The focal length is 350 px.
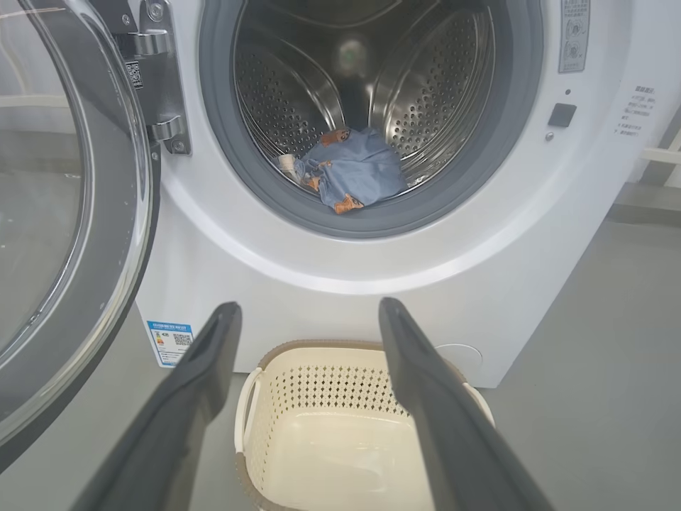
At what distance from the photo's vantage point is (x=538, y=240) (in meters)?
0.423

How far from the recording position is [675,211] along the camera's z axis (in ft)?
3.835

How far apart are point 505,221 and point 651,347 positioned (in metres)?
0.585

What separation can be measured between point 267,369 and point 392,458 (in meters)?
0.232

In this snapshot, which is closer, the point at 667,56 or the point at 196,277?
the point at 667,56

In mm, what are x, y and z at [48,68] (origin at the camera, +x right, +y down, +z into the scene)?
(-179, -115, 193)

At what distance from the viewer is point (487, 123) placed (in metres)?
0.373

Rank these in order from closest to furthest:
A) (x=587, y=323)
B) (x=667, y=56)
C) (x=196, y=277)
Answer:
(x=667, y=56)
(x=196, y=277)
(x=587, y=323)

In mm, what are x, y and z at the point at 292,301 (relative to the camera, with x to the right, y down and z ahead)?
(-66, 63, 474)

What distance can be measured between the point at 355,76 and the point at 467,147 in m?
0.295

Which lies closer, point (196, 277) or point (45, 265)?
point (45, 265)

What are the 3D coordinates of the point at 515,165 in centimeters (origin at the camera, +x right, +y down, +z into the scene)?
(19.1, -9.9, 38.6)

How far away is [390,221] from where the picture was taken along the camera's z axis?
42.4 centimetres

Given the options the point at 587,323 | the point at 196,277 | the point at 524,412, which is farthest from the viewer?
the point at 587,323

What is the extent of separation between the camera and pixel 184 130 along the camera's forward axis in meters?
0.344

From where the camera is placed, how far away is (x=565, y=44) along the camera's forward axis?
1.036ft

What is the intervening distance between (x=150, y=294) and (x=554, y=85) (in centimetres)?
53.2

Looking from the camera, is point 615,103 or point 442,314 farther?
point 442,314

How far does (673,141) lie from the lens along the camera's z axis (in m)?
1.083

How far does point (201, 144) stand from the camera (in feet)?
1.177

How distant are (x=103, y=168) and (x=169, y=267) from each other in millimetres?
229

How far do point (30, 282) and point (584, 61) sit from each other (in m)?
0.495

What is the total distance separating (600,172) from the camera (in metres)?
0.374
